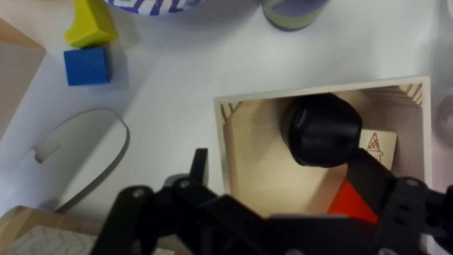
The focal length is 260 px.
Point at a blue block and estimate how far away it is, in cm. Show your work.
Location: (87, 66)
Edge pixels: (66, 69), (110, 64)
Apparent size = √((110 − 66)² + (69 − 64)²) = 44 px
Real size ≈ 3.6 cm
Distance = focal length × real size / apparent size = 260 × 3.6 / 44 = 21.3 cm
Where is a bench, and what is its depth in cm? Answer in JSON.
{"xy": [166, 106], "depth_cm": 23.5}
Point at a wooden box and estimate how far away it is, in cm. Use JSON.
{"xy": [260, 156], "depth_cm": 23.1}
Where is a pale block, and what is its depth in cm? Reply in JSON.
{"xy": [378, 147], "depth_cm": 19.1}
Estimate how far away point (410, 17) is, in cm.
20.9
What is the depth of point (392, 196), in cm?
9.8
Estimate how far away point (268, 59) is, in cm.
22.3
